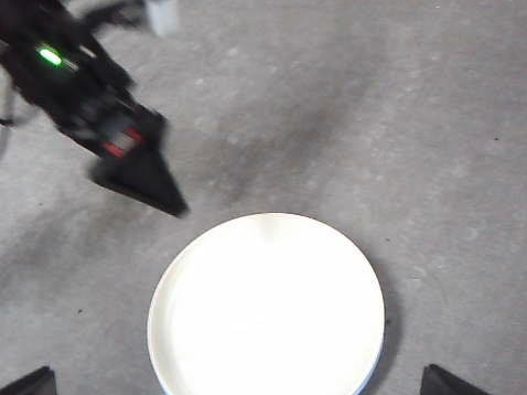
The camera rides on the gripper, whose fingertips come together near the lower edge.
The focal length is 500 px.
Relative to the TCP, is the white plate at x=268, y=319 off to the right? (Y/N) Y.
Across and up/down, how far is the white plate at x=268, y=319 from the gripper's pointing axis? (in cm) right by 2.7 and down by 13.9
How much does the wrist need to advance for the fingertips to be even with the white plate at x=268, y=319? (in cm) 29.5
